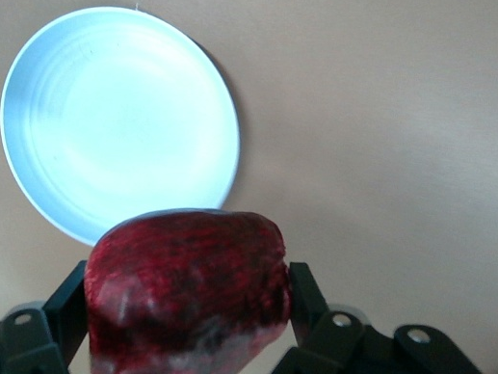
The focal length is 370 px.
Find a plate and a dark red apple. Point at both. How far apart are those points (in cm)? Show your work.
Plate: at (118, 118), depth ≈ 31.3 cm
Dark red apple: at (189, 291), depth ≈ 11.8 cm
Difference in the image plane ≈ 10.1 cm
Depth difference = 31.3 - 11.8 = 19.5 cm
Straight-line distance = √(difference in the image plane² + depth difference²) = √(10.1² + 19.5²) = 22.0 cm
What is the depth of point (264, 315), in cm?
12.9
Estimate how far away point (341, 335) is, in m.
0.101
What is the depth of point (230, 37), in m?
0.289
